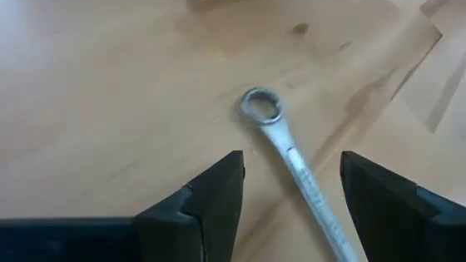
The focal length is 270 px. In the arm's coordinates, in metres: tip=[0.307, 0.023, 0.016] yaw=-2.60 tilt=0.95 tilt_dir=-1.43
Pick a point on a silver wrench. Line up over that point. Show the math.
Silver wrench: pixel (293, 160)
Going straight down, the gripper lands at: (260, 179)
Offset right in the image ≈ 0.016 m
Offset up in the image ≈ 0.010 m
Image right, in the arm's axes = (cos(yaw), sin(yaw)) = (cos(-2.60), sin(-2.60)) = (-0.857, -0.516)
Image up, in the arm's axes = (-sin(yaw), cos(yaw)) = (0.516, -0.857)
Move = offset right × image right + offset up × image up = 0.016 × (-0.857, -0.516) + 0.010 × (0.516, -0.857) = (-0.009, -0.017) m
Target = tip + move = (0.307, 0.023) + (-0.009, -0.017) = (0.298, 0.006) m
Distance to move = √((-0.009)² + (-0.017)²) = 0.019 m
Lined up before moving (within 0.02 m)? 0.019 < 0.02, so yes
